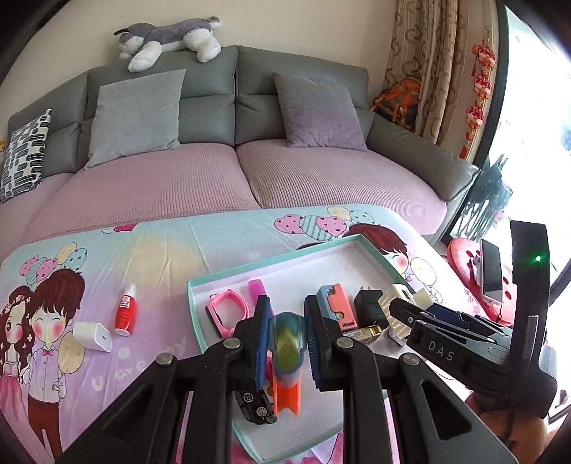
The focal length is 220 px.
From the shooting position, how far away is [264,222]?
1.338ft

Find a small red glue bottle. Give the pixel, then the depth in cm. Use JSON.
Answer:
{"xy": [126, 314], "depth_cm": 21.6}

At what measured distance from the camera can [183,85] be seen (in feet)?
2.240

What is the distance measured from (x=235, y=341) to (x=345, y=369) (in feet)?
0.143

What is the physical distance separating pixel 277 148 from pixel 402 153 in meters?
0.617

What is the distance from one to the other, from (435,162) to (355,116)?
0.432 meters

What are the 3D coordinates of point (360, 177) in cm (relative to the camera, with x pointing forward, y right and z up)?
(64.9, 24.5, 21.8)

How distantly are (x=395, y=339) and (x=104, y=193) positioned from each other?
71.2 centimetres

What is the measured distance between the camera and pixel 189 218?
397mm

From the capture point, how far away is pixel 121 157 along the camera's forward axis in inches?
23.06

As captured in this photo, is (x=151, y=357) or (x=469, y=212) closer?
(x=151, y=357)

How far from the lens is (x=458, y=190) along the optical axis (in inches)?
27.89

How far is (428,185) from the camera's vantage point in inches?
30.67

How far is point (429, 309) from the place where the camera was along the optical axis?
0.615ft

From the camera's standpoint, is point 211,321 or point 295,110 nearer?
point 211,321

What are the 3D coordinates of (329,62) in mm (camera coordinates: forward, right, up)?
(872, 248, 1001)

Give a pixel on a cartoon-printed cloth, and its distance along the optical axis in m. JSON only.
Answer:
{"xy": [160, 256], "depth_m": 0.310}

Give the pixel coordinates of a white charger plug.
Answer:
(94, 336)

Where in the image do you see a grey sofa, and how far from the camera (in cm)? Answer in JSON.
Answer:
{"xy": [321, 172], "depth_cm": 62.4}

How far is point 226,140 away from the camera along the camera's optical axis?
856 millimetres

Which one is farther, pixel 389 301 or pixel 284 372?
pixel 389 301
